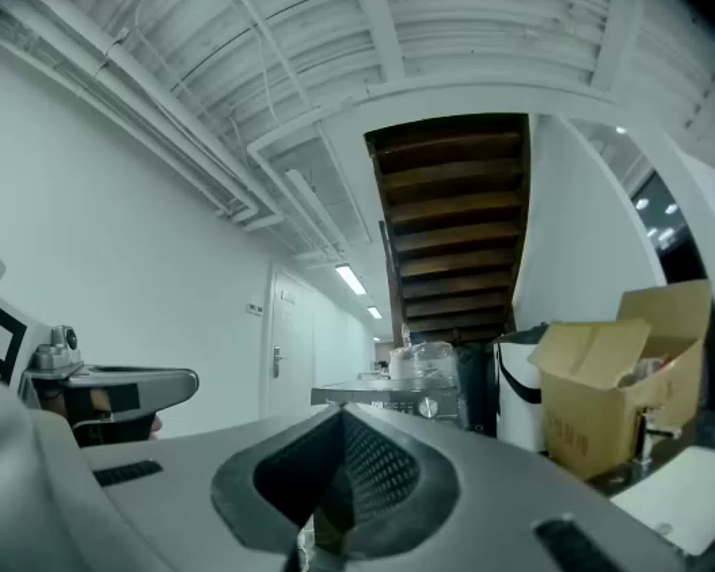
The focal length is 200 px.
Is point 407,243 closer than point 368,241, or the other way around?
point 407,243

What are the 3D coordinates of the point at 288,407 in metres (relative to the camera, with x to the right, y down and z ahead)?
(-0.769, 1.363, 1.981)

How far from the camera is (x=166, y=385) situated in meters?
0.105

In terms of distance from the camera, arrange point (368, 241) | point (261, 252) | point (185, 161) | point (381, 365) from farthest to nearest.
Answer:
point (381, 365), point (368, 241), point (261, 252), point (185, 161)

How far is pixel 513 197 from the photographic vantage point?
146.9 cm

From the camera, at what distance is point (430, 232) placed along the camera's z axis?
5.907 ft

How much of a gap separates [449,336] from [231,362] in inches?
93.47

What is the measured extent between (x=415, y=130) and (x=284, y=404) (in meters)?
2.828

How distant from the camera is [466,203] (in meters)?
1.564

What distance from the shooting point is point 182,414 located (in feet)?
3.012

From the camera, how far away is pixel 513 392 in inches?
44.15

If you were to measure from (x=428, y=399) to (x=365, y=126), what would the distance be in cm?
154.7

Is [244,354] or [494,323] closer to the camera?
[244,354]

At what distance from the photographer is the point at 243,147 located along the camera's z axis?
4.282 ft

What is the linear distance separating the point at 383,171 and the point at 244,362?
6.611 feet

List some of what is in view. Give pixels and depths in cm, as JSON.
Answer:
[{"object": "dark wooden stair underside", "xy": [448, 222], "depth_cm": 174.3}]

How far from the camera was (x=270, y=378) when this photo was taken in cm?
184.4

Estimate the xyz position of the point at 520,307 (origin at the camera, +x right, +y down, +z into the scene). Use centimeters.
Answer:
(181.7, 19.5, 196.9)
